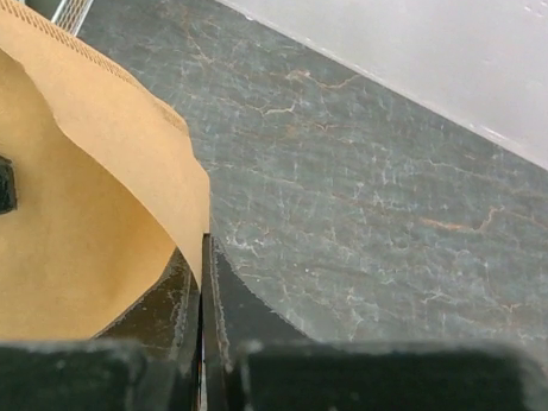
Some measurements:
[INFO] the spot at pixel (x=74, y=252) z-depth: 134 mm
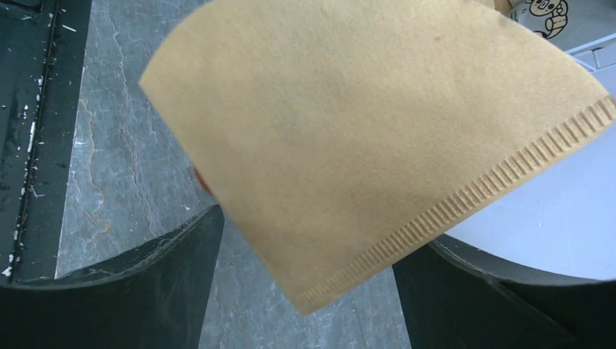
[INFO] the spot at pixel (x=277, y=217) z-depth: 111 mm
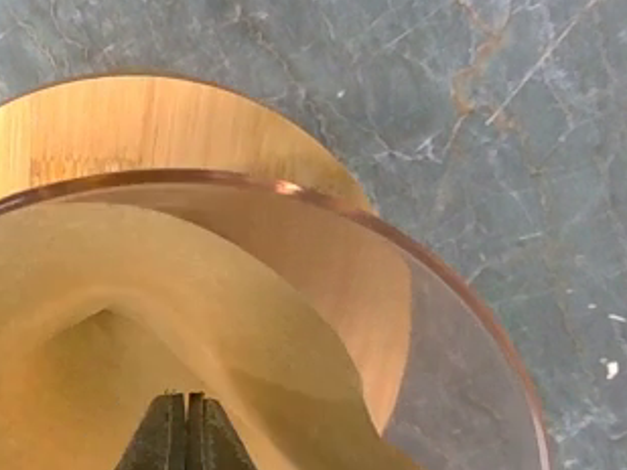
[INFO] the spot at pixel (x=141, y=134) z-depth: 169 mm
